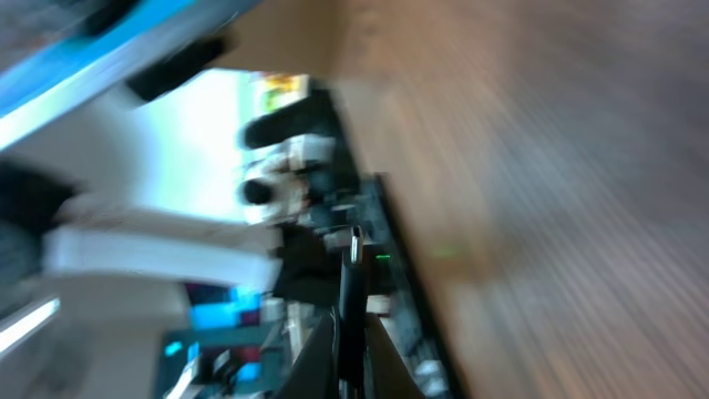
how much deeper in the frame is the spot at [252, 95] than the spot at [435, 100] about 2.32 metres
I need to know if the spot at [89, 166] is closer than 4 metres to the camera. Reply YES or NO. YES
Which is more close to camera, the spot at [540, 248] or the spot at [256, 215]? the spot at [540, 248]
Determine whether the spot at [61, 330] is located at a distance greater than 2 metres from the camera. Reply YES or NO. YES
